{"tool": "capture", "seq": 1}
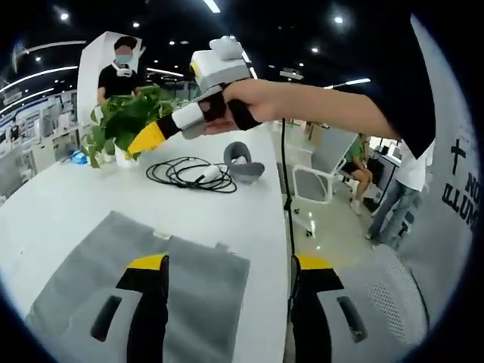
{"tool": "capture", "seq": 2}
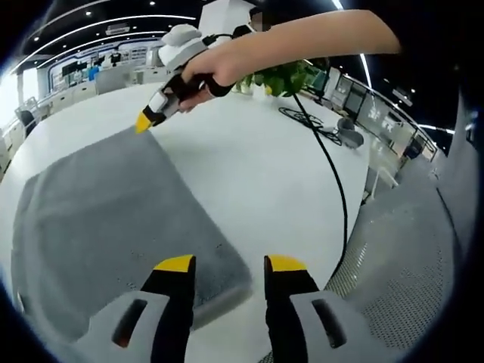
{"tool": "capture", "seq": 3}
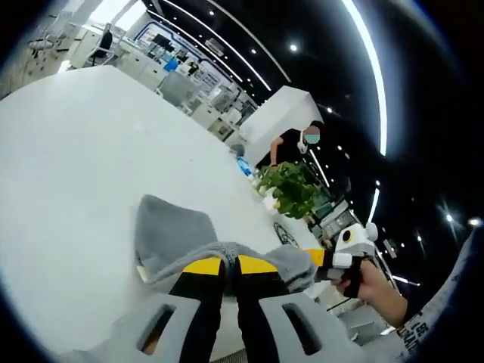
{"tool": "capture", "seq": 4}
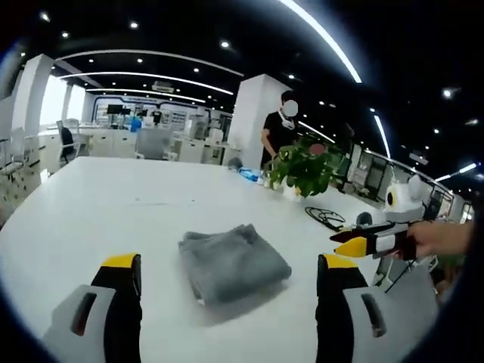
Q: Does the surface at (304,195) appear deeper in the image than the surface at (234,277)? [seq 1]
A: Yes
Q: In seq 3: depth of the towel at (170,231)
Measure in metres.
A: 0.283 m
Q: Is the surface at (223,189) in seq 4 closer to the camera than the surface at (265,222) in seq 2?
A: No
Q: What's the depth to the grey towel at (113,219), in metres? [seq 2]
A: 0.149 m
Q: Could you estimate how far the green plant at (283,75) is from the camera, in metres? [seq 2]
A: 0.548 m
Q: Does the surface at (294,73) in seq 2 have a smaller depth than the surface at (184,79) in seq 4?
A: Yes
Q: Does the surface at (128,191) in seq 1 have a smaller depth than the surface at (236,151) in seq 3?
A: Yes
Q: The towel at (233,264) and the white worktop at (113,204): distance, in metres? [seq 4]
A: 0.408 m
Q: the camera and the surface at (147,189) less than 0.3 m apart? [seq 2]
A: Yes
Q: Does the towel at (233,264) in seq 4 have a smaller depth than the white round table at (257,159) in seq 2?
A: Yes
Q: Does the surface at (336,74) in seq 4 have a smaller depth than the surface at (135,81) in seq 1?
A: No
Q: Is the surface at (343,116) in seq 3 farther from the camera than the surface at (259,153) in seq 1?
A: Yes
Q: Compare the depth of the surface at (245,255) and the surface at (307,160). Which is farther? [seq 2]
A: The surface at (307,160)
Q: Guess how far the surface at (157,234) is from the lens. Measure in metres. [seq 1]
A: 0.288 m
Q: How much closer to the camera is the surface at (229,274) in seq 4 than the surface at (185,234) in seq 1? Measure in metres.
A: 0.078 m
